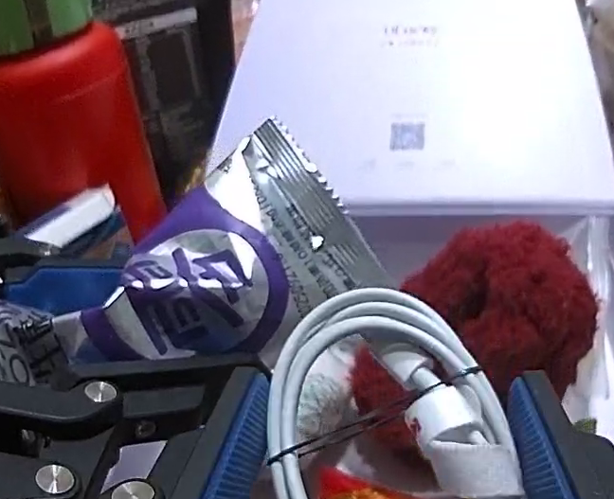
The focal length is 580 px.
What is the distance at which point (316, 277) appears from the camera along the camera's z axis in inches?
6.31

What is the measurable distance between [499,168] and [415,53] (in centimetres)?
9.9

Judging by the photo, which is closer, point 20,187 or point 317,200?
point 317,200

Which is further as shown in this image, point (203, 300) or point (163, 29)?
point (163, 29)

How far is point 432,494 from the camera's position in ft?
0.666

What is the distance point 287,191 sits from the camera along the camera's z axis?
16.4 cm

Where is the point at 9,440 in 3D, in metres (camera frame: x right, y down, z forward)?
(-0.059, 0.037, 0.100)

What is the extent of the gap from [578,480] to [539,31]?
0.320 meters

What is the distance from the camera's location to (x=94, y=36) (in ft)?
1.018

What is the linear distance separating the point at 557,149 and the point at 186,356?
0.227 m

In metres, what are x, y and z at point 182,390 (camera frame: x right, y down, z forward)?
(-0.029, 0.032, 0.130)

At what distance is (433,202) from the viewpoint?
0.283 meters

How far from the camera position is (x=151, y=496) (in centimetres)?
8.0

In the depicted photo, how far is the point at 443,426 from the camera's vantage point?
0.106 metres

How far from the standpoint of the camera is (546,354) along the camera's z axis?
0.186 metres

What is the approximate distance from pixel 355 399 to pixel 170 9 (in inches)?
11.66

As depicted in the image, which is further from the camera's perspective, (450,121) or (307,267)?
(450,121)

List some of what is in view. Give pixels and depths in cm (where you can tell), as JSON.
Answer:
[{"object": "coiled white charging cable", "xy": [391, 434]}, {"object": "fluffy red scrunchie", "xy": [499, 301], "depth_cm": 19.1}, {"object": "red flask", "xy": [62, 122], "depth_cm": 30.5}]
